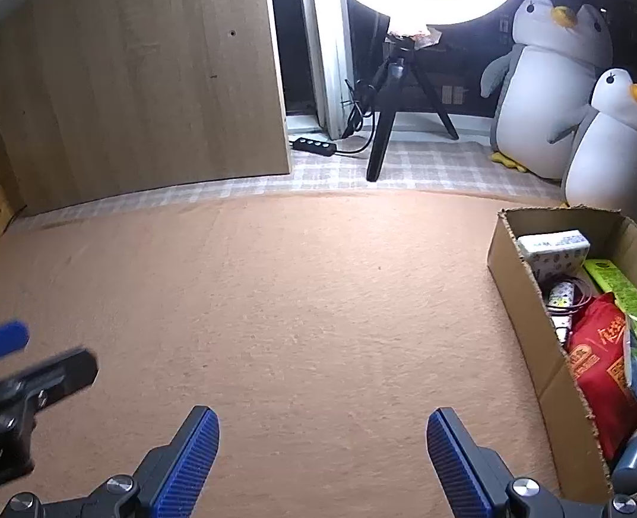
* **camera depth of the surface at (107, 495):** 5.9 centimeters
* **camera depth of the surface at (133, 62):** 41.8 centimeters
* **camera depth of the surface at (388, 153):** 51.9 centimeters
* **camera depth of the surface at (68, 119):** 46.9 centimeters
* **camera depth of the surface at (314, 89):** 53.7 centimeters
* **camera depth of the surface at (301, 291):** 34.1 centimeters
